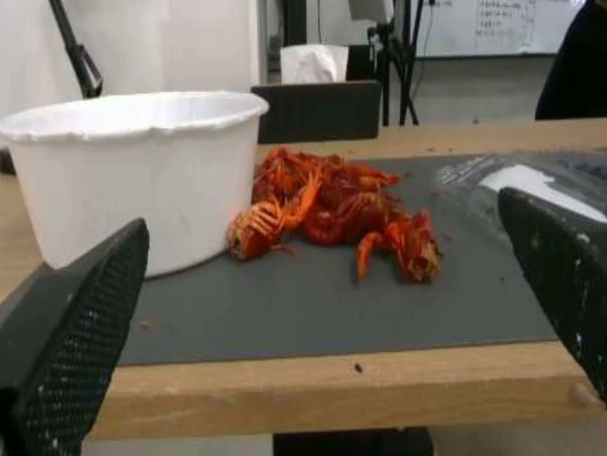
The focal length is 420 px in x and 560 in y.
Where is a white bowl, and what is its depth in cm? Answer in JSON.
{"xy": [134, 169], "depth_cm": 29.3}
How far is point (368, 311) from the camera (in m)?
0.28
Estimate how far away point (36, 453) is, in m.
0.07
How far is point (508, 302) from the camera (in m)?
0.28
